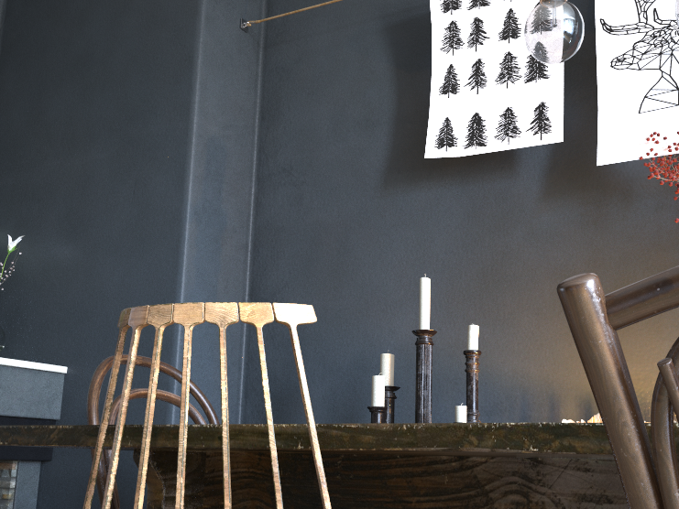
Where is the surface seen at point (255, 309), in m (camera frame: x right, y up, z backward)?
(-0.09, -0.06, -0.87)

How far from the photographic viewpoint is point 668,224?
6.54 feet

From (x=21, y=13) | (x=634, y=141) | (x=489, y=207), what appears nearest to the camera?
(x=634, y=141)

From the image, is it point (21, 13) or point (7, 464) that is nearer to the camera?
point (7, 464)

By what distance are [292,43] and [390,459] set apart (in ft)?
6.55

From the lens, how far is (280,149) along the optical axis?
109 inches

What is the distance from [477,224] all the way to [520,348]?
0.38m

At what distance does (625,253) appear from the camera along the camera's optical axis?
80.1 inches

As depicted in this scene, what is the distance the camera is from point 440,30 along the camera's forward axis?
2388 mm

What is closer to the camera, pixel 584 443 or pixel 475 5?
pixel 584 443

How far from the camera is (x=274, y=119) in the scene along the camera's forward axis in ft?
9.24

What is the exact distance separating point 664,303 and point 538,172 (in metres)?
1.76

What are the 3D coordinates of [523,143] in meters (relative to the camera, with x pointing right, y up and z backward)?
(0.49, 0.29, -2.16)

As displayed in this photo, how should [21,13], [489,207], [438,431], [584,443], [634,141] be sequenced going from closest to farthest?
1. [584,443]
2. [438,431]
3. [634,141]
4. [489,207]
5. [21,13]

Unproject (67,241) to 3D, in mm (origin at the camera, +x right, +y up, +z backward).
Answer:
(-924, 44, -2802)

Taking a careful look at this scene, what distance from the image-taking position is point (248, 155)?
9.17 feet

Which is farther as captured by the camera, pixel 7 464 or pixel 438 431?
pixel 7 464

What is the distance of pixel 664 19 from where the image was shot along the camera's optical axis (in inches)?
79.8

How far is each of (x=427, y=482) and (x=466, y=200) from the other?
4.37 feet

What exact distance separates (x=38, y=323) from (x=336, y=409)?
1107 millimetres

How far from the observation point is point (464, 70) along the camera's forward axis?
2318 millimetres

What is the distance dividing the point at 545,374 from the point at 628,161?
0.59 meters

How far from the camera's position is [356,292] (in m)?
2.46
